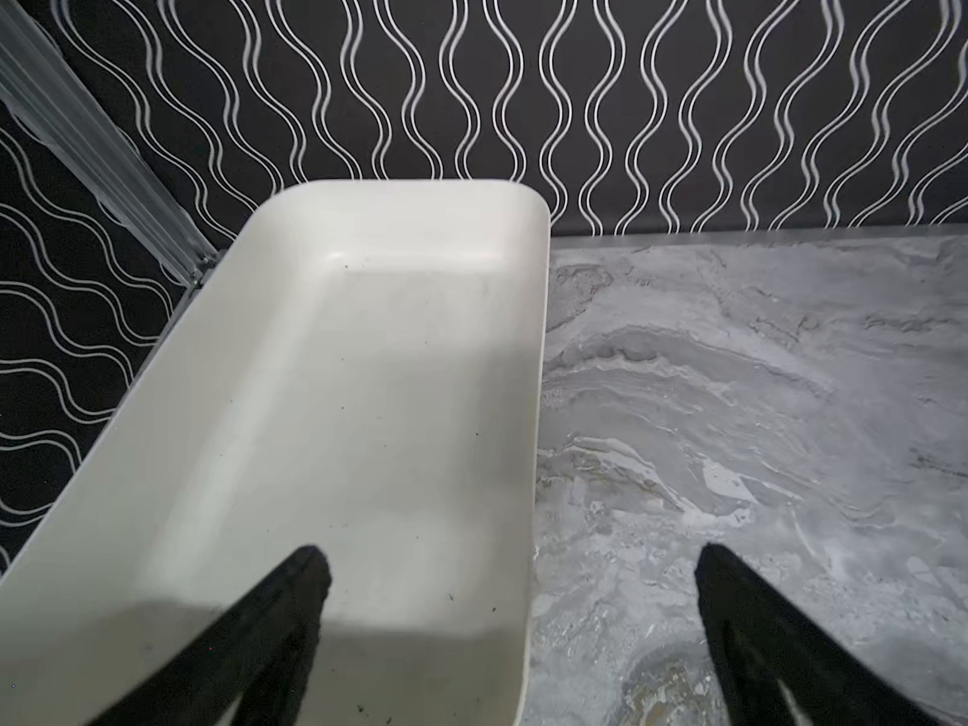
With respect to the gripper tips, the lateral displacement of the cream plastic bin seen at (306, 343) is 19 cm to the left.
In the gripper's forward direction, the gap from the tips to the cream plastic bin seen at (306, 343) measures 27 cm.
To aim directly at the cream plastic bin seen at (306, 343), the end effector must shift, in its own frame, down.
